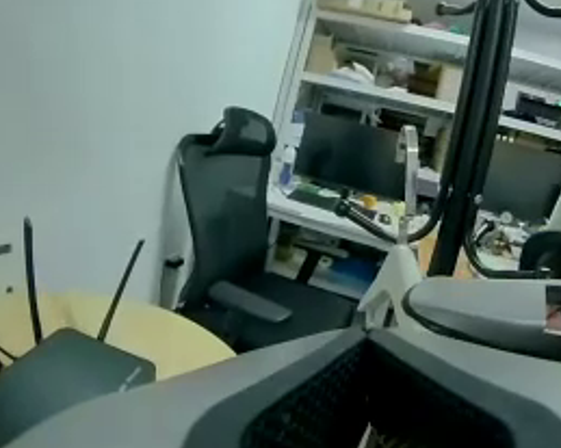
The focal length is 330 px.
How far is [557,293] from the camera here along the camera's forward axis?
13.1 centimetres

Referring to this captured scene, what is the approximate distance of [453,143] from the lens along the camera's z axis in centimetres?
33.4

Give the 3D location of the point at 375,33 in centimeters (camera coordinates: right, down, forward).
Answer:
(58.7, -126.0, 185.9)

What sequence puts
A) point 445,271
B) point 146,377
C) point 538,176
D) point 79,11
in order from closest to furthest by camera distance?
1. point 445,271
2. point 146,377
3. point 79,11
4. point 538,176

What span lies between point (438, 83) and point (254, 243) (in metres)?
1.687

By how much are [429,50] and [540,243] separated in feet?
6.139

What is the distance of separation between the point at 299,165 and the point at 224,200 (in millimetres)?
710

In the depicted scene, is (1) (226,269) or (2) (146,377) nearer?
(2) (146,377)

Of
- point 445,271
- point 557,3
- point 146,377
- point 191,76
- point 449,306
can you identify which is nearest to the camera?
point 449,306

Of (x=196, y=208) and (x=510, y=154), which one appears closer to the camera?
(x=196, y=208)

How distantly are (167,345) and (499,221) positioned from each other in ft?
4.584

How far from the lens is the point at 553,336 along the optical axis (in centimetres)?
11.6

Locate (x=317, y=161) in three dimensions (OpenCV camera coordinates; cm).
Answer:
(19.6, -34.4, 178.1)

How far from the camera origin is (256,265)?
146.6 cm

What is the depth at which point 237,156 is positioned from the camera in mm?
1280

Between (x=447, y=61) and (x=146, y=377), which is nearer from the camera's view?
(x=146, y=377)

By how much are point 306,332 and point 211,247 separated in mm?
439

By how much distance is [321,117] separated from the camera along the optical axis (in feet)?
5.677

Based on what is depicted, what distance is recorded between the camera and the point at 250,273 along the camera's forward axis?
1429mm

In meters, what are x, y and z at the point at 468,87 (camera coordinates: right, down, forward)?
(0.213, -0.155, 0.311)

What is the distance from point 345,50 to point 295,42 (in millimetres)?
348

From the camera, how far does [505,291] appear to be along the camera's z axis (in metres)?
0.145

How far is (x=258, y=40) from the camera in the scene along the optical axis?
1574 mm
